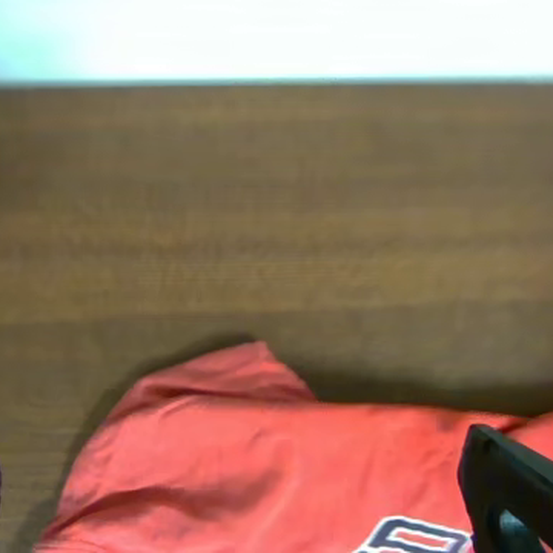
tool tip to the T-shirt near (226, 466): 0.16m.
